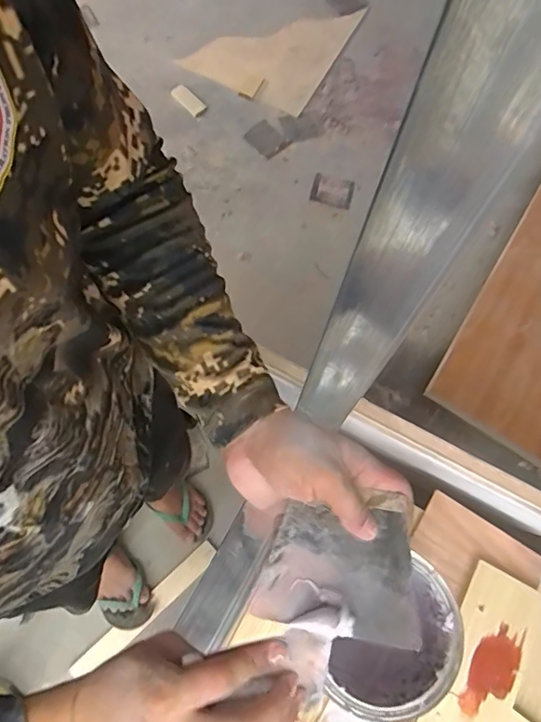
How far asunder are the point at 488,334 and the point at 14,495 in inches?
56.14

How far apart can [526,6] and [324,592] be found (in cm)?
32.7

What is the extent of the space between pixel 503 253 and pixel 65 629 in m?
1.51

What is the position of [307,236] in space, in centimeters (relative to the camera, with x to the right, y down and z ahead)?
(10.8, -36.4, 155.9)

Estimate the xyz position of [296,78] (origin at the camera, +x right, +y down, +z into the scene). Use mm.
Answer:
(89, -946, 1779)

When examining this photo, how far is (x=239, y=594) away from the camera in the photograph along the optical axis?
517 mm

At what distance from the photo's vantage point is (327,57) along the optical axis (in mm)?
1830

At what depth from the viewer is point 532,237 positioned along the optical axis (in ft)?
5.13

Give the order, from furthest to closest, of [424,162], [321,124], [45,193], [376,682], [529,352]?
1. [321,124]
2. [529,352]
3. [376,682]
4. [45,193]
5. [424,162]

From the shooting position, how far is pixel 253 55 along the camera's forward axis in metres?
1.77

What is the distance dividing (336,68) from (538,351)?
45.17 inches

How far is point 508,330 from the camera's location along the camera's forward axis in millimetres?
1472

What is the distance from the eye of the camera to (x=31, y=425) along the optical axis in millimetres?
289

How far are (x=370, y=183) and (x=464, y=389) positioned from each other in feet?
2.24

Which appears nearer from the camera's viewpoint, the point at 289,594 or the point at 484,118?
the point at 484,118

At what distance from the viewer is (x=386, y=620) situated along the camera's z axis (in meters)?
0.35

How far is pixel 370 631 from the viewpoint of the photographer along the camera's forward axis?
1.134ft

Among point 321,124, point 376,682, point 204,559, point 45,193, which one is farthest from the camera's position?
point 321,124

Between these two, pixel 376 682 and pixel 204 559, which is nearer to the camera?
pixel 376 682

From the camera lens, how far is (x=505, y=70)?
167 mm

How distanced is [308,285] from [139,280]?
1.16 meters

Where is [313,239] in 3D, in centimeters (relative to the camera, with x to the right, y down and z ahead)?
(12.7, -35.7, 156.1)

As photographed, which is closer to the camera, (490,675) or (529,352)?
(490,675)
